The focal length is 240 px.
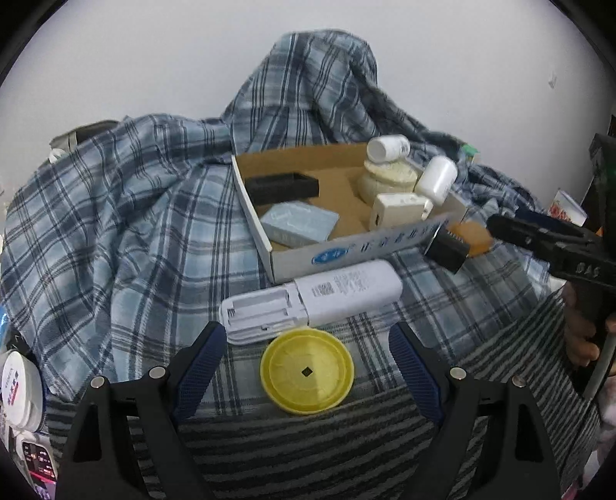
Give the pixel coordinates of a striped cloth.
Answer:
(308, 442)

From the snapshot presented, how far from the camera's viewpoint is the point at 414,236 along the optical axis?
217 millimetres

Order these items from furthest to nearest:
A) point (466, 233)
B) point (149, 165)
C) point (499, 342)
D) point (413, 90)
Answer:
1. point (413, 90)
2. point (149, 165)
3. point (466, 233)
4. point (499, 342)

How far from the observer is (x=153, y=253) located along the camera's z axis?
0.157m

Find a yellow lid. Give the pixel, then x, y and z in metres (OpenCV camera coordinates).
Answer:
[307,370], at (0.000, 0.070, 0.137)

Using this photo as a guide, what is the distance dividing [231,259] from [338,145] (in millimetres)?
223

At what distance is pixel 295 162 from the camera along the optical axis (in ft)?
0.999

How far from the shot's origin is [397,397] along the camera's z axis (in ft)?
0.380

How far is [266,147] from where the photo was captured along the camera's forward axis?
317 mm

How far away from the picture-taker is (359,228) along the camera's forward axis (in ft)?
0.802

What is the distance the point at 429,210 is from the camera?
0.788 feet

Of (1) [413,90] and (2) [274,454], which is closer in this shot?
(2) [274,454]

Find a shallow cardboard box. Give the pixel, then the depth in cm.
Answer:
(293, 252), 16.4 cm

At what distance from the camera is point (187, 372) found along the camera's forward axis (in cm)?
6.7

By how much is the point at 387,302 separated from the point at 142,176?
0.321 meters

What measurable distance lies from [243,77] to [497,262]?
517 millimetres

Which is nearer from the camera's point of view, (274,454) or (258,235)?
(274,454)

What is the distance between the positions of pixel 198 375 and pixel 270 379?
0.062 meters

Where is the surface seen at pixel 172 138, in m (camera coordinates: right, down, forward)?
(-0.192, -0.171, 0.263)

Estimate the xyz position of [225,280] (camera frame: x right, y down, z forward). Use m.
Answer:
(-0.068, 0.018, 0.189)

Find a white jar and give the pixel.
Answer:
[19,389]
